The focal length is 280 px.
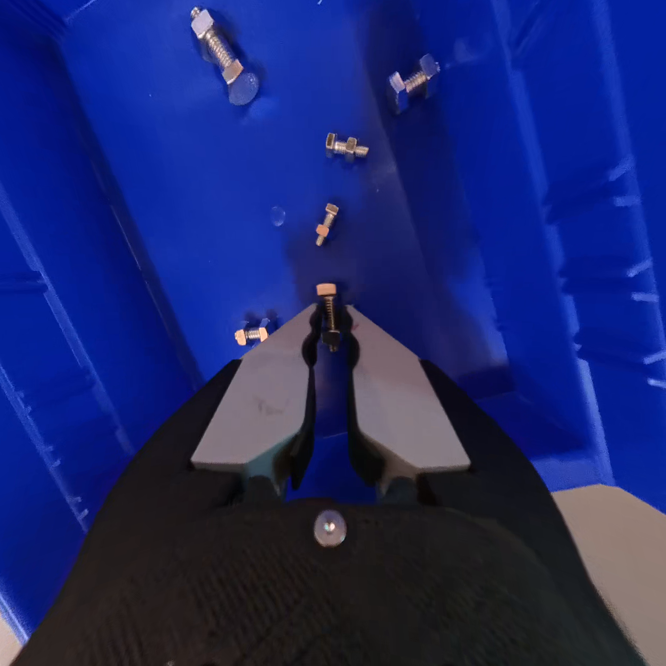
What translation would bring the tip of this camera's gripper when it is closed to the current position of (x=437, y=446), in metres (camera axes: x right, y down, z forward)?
(0.026, 0.042, -0.085)

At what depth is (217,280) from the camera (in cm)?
16.3

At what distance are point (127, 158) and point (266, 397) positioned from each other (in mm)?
169

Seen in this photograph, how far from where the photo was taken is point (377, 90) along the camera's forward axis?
134mm

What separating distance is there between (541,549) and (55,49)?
0.940 ft

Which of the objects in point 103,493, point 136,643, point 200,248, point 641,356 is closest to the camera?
point 136,643

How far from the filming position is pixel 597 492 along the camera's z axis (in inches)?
6.20

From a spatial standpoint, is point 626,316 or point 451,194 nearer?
point 626,316

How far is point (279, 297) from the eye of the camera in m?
0.160

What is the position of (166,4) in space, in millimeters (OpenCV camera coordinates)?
(-82, -163, 138)

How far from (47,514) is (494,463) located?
0.155 metres

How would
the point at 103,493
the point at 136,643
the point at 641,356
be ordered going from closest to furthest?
the point at 136,643
the point at 641,356
the point at 103,493

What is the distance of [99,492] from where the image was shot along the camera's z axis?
0.399ft

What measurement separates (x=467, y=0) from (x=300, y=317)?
0.121 metres

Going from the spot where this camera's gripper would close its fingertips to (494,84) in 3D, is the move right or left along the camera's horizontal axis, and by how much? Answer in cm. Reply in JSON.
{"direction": "right", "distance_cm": 5.4}

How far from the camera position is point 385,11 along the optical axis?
12.6 centimetres

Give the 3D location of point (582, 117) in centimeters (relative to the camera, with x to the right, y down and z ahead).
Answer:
(6.2, -5.3, 6.9)

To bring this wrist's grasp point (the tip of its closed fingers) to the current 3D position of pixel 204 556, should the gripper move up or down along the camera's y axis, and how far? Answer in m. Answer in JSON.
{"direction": "down", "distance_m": 0.051}

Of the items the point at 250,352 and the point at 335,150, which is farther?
the point at 335,150

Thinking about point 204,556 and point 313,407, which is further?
point 313,407

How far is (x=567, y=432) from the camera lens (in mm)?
114

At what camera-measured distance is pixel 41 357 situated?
0.381ft

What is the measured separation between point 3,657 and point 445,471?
0.521 meters

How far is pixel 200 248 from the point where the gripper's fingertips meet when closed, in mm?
84

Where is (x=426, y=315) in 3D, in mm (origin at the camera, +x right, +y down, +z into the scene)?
(50, -9, 150)

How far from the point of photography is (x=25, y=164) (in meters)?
0.129

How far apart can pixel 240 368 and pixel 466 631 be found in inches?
3.06
